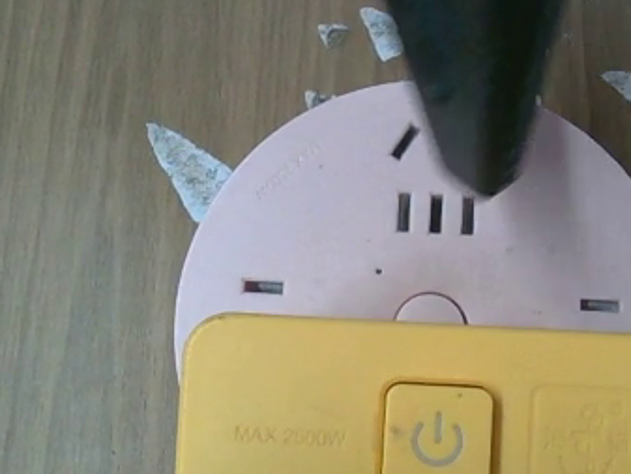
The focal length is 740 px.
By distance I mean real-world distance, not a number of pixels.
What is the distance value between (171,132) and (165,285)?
0.136 feet

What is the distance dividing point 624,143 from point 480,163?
0.096 m

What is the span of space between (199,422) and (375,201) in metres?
0.073

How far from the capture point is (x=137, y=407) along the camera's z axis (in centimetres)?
17.8

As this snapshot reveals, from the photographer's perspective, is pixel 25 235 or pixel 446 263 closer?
pixel 446 263

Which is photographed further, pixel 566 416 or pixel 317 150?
pixel 317 150

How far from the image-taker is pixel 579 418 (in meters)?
0.078

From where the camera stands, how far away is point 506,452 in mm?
78

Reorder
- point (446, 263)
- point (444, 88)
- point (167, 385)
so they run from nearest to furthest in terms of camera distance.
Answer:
point (444, 88), point (446, 263), point (167, 385)

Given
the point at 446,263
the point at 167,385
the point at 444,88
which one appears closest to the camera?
the point at 444,88

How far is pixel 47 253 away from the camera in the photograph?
0.636ft

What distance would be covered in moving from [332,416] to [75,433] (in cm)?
11.5

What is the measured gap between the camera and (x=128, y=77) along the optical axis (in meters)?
0.208

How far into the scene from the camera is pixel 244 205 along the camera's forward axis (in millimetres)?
151

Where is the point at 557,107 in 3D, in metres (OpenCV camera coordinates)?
(0.063, -0.034, 0.189)

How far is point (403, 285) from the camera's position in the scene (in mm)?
142

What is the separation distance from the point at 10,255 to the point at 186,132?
5.4 cm

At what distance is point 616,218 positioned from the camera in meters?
0.142

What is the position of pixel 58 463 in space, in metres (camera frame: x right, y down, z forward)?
(-0.060, 0.053, 0.176)

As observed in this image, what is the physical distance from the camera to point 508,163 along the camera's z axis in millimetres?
106

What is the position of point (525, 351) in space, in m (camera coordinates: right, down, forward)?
(0.024, 0.013, 0.080)

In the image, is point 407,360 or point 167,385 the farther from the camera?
point 167,385

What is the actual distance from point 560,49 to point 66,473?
6.44 inches
